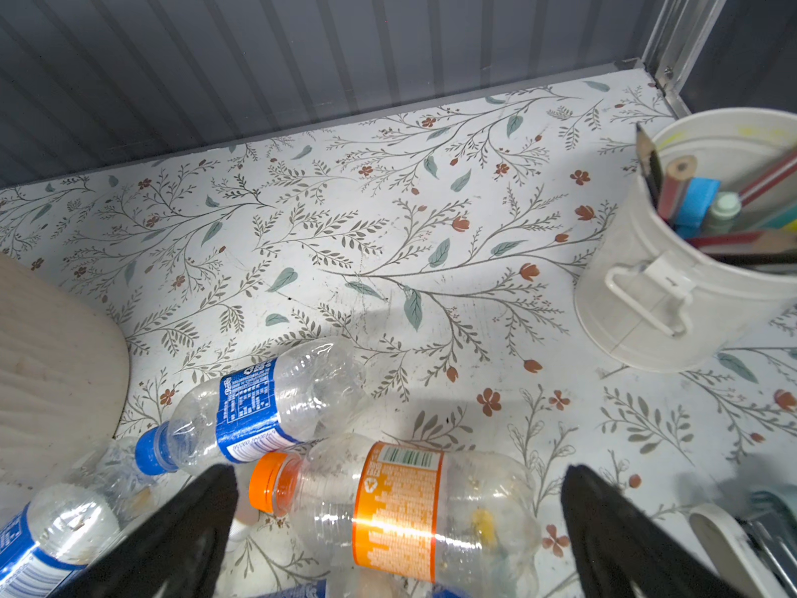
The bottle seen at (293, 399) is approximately 5.3 cm in width.
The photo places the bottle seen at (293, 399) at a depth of 19.9 cm.
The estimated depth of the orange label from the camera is 16.3 cm.
